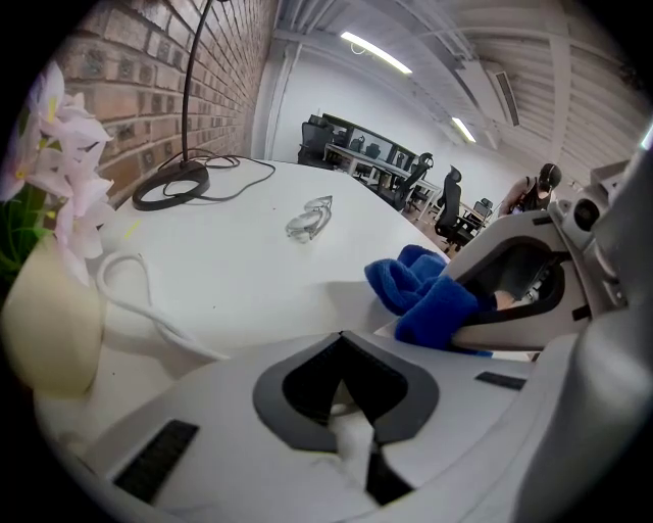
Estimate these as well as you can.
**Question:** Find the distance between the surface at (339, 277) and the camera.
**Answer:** ~16.0 cm.

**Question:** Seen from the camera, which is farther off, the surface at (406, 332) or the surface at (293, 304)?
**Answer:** The surface at (293, 304).

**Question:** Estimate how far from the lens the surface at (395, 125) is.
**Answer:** ~311.2 cm.

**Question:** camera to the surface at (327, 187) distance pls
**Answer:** ~37.3 cm.

